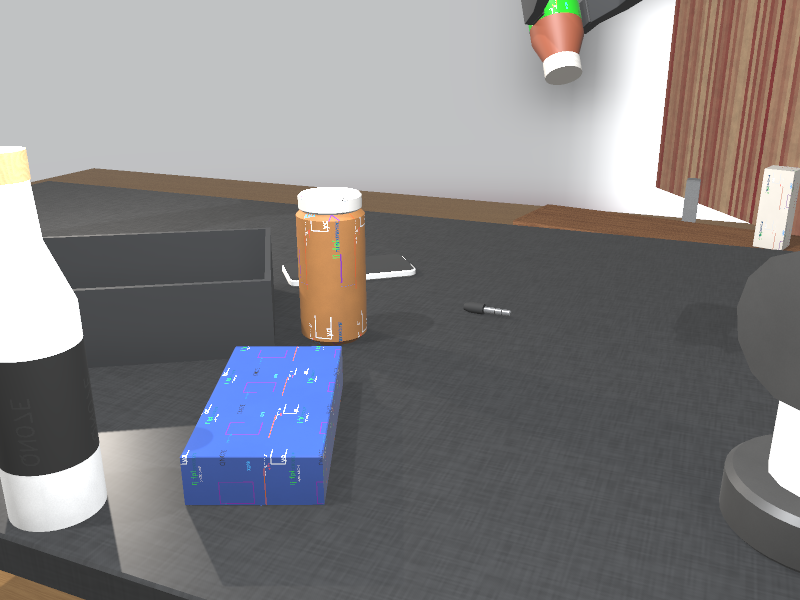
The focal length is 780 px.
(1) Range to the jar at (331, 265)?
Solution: Depth: 0.727 meters.
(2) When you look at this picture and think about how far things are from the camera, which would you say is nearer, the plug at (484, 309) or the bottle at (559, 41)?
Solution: The bottle is the nearer one.
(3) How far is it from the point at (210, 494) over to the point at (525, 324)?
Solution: Just about 0.412 meters.
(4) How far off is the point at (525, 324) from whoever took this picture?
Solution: Depth: 0.811 meters.
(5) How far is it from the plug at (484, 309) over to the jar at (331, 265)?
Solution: Roughly 0.193 meters in a straight line.
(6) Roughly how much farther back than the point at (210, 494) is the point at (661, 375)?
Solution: My estimate is 0.189 meters.
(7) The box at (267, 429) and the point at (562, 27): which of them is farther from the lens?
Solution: The point at (562, 27), by depth.
